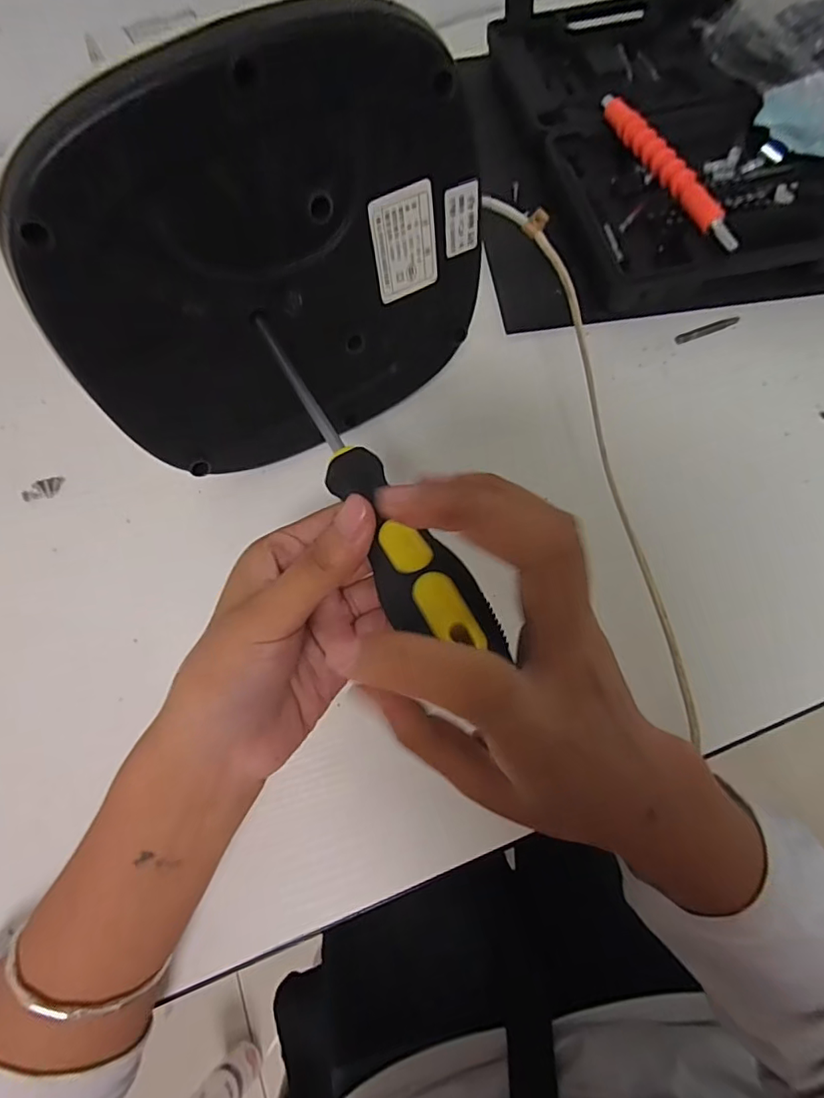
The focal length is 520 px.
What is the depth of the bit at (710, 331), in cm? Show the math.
Endpoints: (675, 341), (739, 318)
Real size ≈ 4.8 cm
Size in the image = √((739 − 675)² + (341 − 318)²) = 68 px
Distance = focal length × real size ÷ size in the image = 520 × 4.8 ÷ 68 = 36.7 cm
